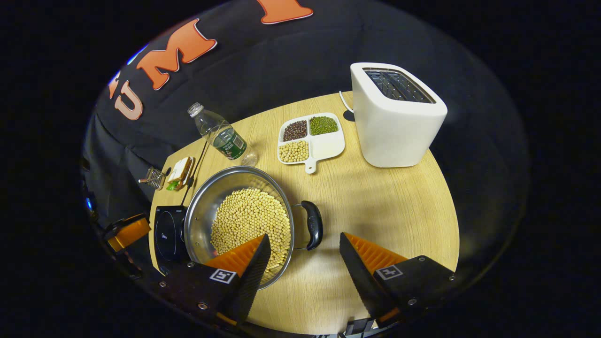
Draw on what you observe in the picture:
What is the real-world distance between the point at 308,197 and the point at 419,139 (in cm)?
21.7

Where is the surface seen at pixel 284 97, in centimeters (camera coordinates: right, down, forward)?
(-6.0, -29.4, 45.5)

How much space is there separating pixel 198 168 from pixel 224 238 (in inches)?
12.69

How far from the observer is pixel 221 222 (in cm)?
28.0

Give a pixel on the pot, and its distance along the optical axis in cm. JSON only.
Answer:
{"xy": [206, 202], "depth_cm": 28.7}

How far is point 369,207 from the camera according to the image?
0.739 ft

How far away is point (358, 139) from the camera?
1.001 feet

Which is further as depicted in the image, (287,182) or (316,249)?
(287,182)

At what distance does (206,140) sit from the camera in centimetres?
25.8

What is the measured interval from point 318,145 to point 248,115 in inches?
13.90

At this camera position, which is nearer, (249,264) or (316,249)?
(249,264)

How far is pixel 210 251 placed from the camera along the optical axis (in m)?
0.245

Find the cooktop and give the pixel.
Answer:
(169, 232)

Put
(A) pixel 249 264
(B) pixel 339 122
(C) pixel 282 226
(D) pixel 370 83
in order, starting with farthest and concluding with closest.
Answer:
(B) pixel 339 122 > (C) pixel 282 226 > (D) pixel 370 83 > (A) pixel 249 264

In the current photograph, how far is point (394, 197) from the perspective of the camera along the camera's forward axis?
8.59 inches

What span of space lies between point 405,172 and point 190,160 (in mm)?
668

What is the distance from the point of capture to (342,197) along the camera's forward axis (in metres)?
0.250

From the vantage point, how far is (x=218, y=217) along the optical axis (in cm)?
28.9

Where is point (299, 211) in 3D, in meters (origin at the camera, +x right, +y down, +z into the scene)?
(-0.003, 0.079, 0.263)
